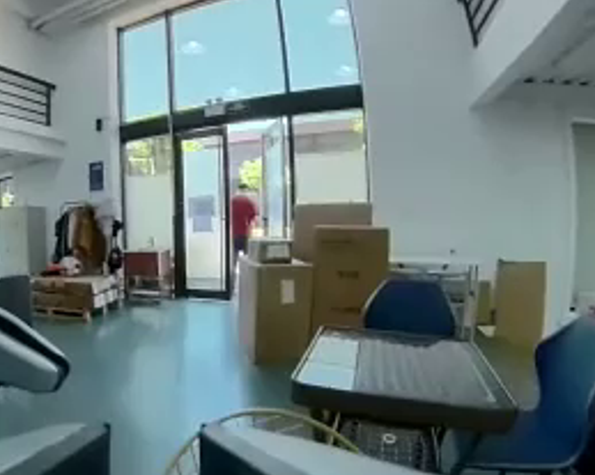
In this image, the depth of the point at [175, 47] is roughly 4.56 m.
In camera coordinates, the point at [472, 177] has a depth of 4.14 m.
The point at [375, 86] has a depth from the camera of 4.20 m.
